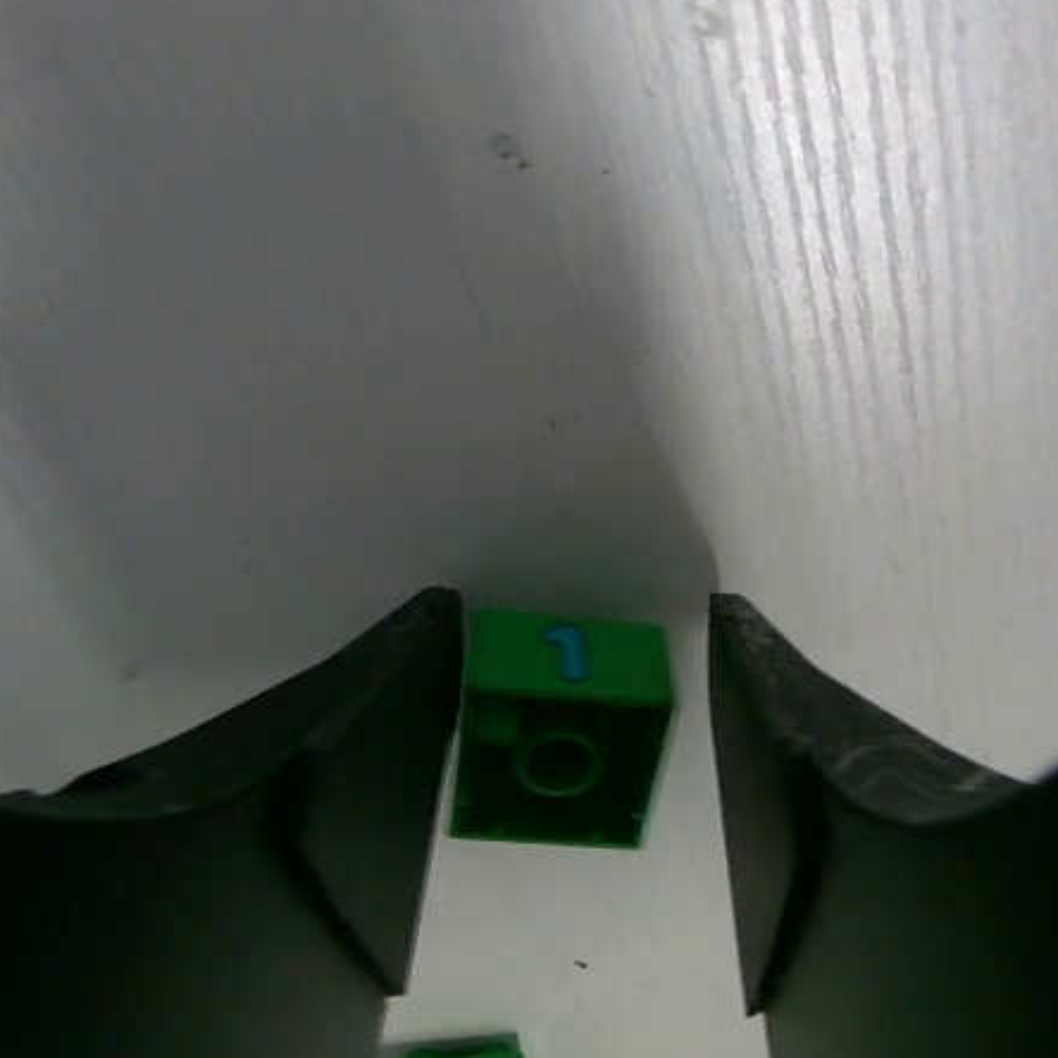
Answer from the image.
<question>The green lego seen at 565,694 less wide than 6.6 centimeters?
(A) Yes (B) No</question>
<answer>A</answer>
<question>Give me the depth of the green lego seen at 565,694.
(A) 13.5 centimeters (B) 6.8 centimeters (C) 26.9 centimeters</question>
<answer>A</answer>
